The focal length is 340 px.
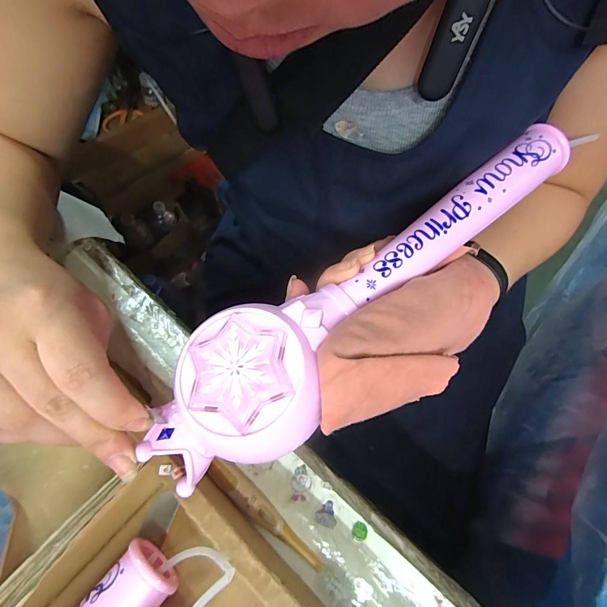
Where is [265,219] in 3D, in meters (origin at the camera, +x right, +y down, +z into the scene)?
(-0.035, -0.078, 0.314)

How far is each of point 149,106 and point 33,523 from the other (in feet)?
2.69

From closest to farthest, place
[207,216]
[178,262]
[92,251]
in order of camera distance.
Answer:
[92,251], [178,262], [207,216]

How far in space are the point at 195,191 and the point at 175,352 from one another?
95.5 cm

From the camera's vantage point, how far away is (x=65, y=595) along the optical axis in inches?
8.24

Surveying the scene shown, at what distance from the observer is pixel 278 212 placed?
29.2cm

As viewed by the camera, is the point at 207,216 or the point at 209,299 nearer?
the point at 209,299

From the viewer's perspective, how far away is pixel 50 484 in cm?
23.6

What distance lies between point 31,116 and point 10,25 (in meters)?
0.06

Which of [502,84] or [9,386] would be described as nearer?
[9,386]

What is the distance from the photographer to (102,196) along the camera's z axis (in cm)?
71.7

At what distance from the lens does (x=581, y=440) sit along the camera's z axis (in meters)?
0.31

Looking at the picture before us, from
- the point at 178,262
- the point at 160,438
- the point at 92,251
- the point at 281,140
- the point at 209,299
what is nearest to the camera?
the point at 160,438

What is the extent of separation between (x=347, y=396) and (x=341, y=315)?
4.7 cm

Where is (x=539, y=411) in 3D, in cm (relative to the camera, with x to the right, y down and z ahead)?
(28.0, 12.8, 40.6)

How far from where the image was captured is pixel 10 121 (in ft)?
0.83

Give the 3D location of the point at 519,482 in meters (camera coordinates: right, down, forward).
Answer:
(0.231, 0.190, 0.364)

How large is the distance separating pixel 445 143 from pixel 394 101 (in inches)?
1.61

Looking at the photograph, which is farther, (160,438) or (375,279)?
(375,279)

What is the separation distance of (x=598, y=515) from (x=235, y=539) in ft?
0.77

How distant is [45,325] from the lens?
149 mm

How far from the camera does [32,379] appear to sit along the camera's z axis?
14.8 cm

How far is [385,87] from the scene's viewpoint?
206 mm
